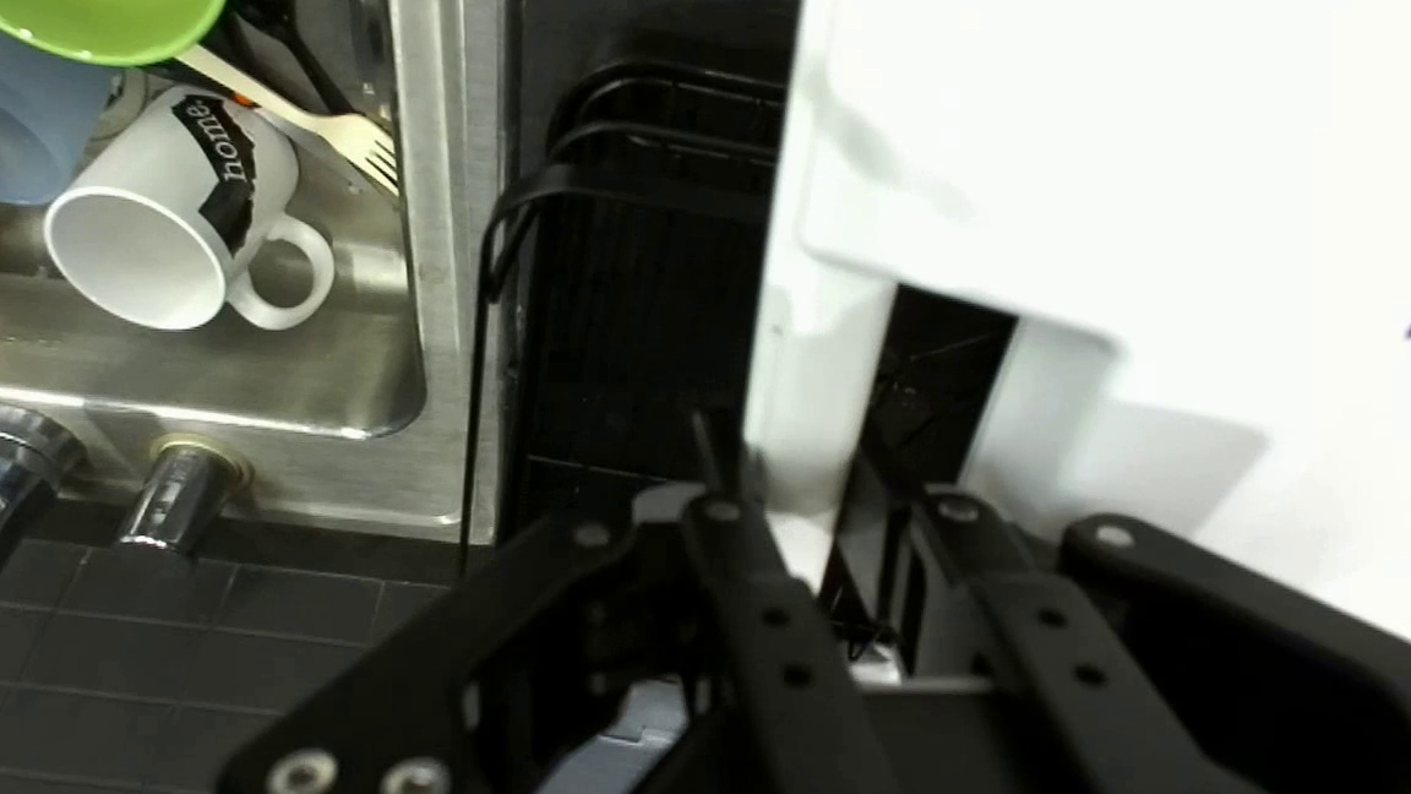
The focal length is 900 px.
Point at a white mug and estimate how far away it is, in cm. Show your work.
Pixel: (162, 223)
Endpoints: (123, 317), (292, 148)
Apparent size = √((292 - 123)² + (317 - 148)²) = 239 px
Physical size ≈ 12.4 cm
Distance from the camera = focal length × physical size / apparent size = 900 × 12.4 / 239 = 46.7 cm
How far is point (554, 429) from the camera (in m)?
0.413
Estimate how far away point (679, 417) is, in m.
0.407
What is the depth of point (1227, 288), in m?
0.115
